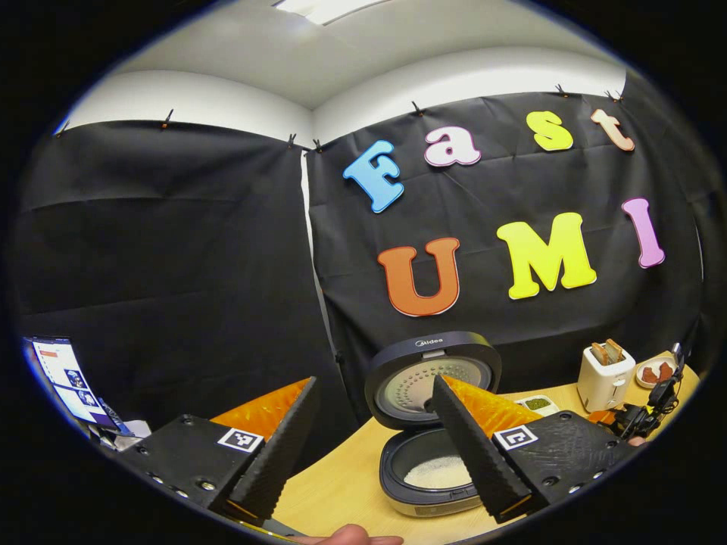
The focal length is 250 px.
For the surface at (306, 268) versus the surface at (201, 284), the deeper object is the surface at (306, 268).
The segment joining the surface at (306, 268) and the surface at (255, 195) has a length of 0.415 m.
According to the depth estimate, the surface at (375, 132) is 0.987 m from the camera.
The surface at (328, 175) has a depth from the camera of 1.087 m.
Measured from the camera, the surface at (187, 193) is 0.656 m away.
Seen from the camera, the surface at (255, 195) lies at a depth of 0.882 m.
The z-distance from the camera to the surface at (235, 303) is 0.746 m.
